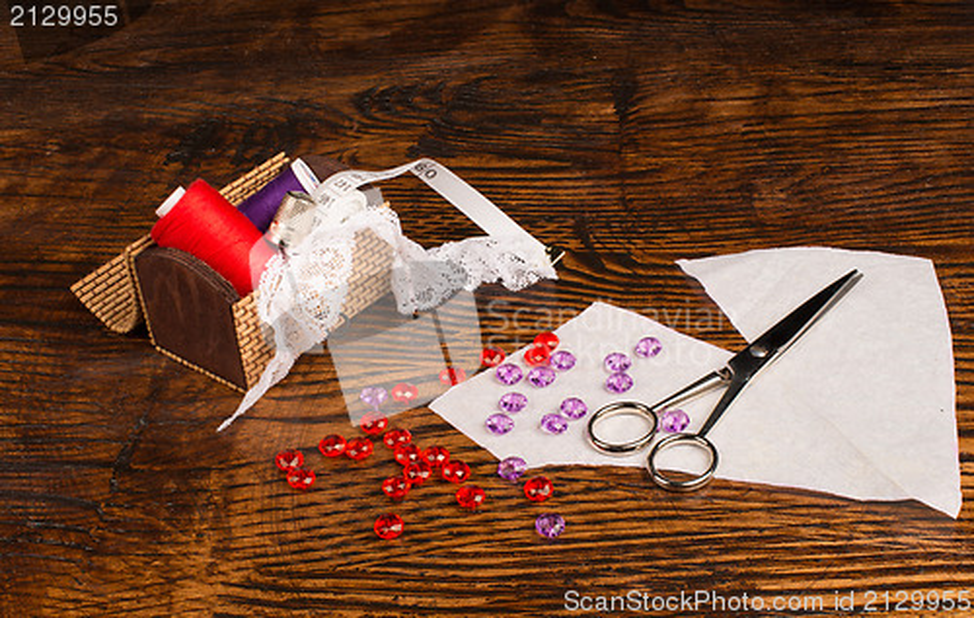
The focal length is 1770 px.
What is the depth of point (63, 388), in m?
0.769
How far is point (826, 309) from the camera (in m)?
0.770
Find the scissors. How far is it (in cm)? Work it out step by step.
Pixel: (713, 381)
Endpoints: (606, 453), (861, 275)
Span in pixels = sqrt((861 - 606)^2 + (453 - 275)^2) = 311 px
Real span: about 13.1 cm
Depth = focal length * real span / span in pixels = 1770 * 13.1 / 311 = 74.6 cm
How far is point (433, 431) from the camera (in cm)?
73.5
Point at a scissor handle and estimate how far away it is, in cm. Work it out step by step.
Pixel: (622, 412)
Endpoints: (589, 435), (657, 418)
Span in pixels = sqrt((657 - 589)^2 + (435 - 418)^2) = 70 px
Real span: about 2.9 cm
Depth = focal length * real span / span in pixels = 1770 * 2.9 / 70 = 73.3 cm
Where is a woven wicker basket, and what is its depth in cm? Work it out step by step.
Pixel: (248, 326)
Endpoints: (88, 307), (388, 268)
Span in pixels = sqrt((388 - 88)^2 + (307 - 268)^2) = 303 px
Real span: about 13.4 cm
Depth = focal length * real span / span in pixels = 1770 * 13.4 / 303 = 78.3 cm
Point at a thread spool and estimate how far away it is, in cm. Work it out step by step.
Pixel: (215, 236)
Endpoints: (172, 205), (262, 271)
Span in pixels = sqrt((262 - 172)^2 + (271 - 205)^2) = 112 px
Real span: about 4.7 cm
Depth = focal length * real span / span in pixels = 1770 * 4.7 / 112 = 74.3 cm
